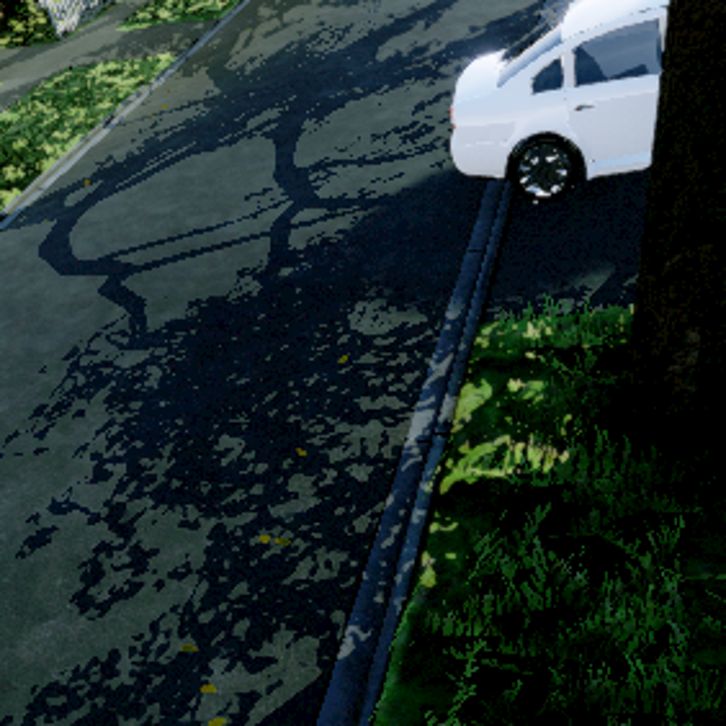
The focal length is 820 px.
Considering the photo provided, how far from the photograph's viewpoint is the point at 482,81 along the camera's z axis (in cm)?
882

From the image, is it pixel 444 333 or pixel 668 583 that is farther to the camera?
pixel 444 333

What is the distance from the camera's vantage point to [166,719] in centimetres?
434

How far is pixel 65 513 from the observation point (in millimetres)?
6038

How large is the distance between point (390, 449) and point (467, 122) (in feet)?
12.7

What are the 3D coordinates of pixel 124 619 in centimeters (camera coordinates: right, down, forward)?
(-156, 167, 504)

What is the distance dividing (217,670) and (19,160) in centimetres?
1109

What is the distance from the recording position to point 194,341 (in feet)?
25.7

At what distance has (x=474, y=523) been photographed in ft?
17.2

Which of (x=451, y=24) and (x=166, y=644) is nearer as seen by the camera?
(x=166, y=644)

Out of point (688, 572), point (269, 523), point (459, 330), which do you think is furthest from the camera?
point (459, 330)

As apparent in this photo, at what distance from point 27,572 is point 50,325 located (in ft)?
12.3

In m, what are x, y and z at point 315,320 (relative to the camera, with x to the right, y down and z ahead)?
(-0.47, -0.33, 7.72)

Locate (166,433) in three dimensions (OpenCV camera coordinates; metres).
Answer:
(-1.64, 0.61, 6.67)

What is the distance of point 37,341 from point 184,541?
12.8ft

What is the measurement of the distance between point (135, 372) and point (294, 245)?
2.41 m

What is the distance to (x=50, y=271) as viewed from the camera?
9.86 meters

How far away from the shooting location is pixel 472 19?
14.6 m

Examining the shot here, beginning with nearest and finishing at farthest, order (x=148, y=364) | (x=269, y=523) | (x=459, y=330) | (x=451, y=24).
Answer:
(x=269, y=523) < (x=459, y=330) < (x=148, y=364) < (x=451, y=24)

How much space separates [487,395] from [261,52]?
448 inches

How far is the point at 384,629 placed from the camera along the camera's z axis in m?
4.66

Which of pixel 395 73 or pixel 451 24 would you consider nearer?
pixel 395 73

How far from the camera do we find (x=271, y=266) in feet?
28.9
